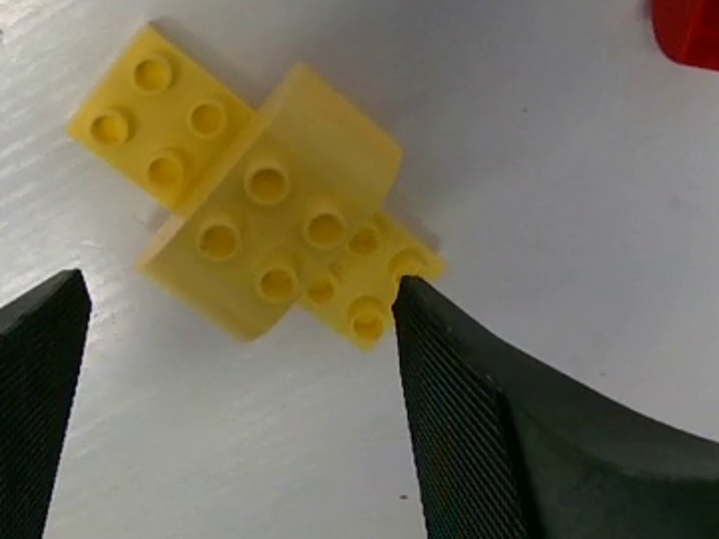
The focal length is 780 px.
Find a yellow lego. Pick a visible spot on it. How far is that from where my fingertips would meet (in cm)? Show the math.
Where the fingertips would meet: pixel (237, 287), depth ≈ 14.9 cm
Yellow lego: pixel (158, 118), depth ≈ 17.6 cm
Ahead = object depth - fingertip depth = 17.6 - 14.9 = 2.7 cm
Right of the fingertips ≈ -1.9 cm
Down from the fingertips ≈ -3.5 cm
Distance = √(ahead² + right² + down²) = √(2.7² + (-1.9)² + (-3.5)²) = 4.8 cm
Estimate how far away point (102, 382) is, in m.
0.21
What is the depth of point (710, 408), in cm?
22.6
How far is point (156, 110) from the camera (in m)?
0.17
